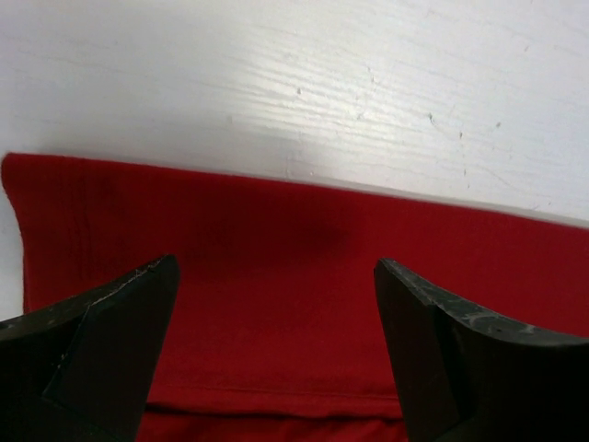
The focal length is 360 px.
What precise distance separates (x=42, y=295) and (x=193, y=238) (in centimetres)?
6.9

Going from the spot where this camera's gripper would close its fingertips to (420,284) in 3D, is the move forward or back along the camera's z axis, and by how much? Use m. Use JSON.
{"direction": "back", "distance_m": 0.039}

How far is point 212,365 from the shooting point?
0.602ft

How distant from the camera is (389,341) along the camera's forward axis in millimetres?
129

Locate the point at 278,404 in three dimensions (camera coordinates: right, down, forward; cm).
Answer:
(-0.5, 9.9, 19.8)

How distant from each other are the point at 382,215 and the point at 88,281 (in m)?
0.137

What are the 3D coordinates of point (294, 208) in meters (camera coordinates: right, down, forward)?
(0.003, -0.007, 0.164)

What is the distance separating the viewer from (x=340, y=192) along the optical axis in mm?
166

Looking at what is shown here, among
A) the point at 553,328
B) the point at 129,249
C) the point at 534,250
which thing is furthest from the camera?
the point at 553,328

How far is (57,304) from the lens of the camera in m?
0.094

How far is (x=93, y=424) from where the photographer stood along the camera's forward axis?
8.9 cm

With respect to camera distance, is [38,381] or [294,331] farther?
[294,331]

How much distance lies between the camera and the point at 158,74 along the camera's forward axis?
137 mm

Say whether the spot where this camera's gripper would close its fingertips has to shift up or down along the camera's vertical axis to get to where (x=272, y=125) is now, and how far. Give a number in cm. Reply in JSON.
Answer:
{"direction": "up", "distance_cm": 5.8}

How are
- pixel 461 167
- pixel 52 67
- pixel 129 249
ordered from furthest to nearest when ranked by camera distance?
pixel 461 167 > pixel 129 249 > pixel 52 67

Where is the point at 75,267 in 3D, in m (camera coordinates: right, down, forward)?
(-0.091, 0.018, 0.153)

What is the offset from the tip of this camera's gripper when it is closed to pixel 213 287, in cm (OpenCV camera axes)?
(-3.0, 1.3, 2.1)

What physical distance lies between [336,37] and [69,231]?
0.134 metres

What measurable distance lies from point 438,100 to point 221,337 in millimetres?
152

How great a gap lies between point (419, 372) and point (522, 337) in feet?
0.129

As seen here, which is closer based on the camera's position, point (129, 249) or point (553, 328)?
point (129, 249)

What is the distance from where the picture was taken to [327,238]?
17.3 cm

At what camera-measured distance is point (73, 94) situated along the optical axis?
0.133 m

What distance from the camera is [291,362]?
0.192 metres

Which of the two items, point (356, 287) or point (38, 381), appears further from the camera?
point (356, 287)

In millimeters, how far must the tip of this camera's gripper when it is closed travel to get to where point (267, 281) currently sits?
28

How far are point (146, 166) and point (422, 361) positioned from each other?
0.122m
